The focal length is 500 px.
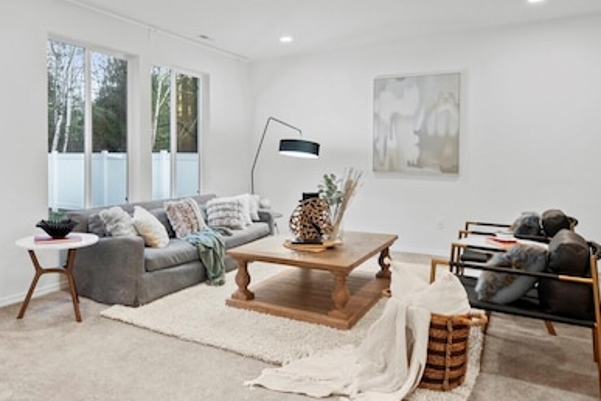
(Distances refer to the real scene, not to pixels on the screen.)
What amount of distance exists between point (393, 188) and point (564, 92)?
2045 millimetres

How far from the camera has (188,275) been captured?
4358 mm

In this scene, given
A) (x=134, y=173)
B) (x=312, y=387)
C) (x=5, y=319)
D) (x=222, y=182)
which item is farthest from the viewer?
(x=222, y=182)

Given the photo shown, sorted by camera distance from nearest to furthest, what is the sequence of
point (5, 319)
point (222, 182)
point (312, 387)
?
point (312, 387) < point (5, 319) < point (222, 182)

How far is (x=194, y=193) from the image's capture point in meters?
6.37

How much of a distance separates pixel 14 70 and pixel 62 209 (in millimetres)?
1409

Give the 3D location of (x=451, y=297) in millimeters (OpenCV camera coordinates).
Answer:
(748, 485, 2747)

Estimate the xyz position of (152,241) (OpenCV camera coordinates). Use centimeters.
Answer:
(-127, 35, 419)

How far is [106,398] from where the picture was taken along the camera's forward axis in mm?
2444

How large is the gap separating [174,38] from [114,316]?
3424 millimetres

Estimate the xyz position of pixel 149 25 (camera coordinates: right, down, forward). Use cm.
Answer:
(-162, -189, 511)

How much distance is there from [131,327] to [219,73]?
4.05m

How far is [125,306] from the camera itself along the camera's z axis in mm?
3787

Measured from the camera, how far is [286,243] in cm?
418

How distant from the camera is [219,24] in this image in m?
5.20

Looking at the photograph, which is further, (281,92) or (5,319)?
(281,92)

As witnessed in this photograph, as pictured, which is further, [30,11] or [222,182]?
[222,182]

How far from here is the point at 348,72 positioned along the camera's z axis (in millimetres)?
6542

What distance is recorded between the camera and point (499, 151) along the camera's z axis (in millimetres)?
5911

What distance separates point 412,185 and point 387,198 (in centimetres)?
34

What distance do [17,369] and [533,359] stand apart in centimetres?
295

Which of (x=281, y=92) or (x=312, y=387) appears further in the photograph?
(x=281, y=92)

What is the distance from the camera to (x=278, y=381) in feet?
8.89
